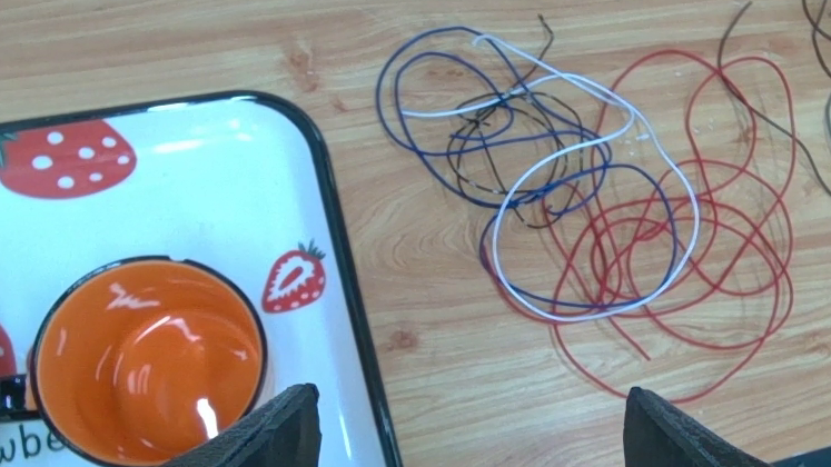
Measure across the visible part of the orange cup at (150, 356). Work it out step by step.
True size ≈ 8.7 cm
Opposite edges: (66, 440), (228, 280)
Size in pixels = sqrt((228 - 66)^2 + (440 - 280)^2) = 228 px
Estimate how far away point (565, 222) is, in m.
0.430
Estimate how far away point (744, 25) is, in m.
0.484
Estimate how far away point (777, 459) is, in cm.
42.6
